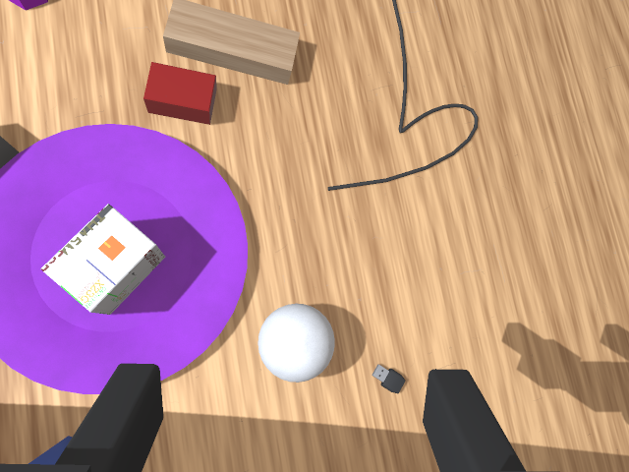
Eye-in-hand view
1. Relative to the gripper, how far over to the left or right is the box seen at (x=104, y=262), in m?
Left 0.149 m
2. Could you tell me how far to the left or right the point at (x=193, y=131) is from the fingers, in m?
Left 0.105 m
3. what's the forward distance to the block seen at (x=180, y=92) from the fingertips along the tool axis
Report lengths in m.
0.358 m
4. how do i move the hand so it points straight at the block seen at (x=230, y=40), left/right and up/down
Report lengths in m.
Left 0.067 m, up 0.112 m
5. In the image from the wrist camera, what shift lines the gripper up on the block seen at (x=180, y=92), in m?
Left 0.110 m, up 0.065 m
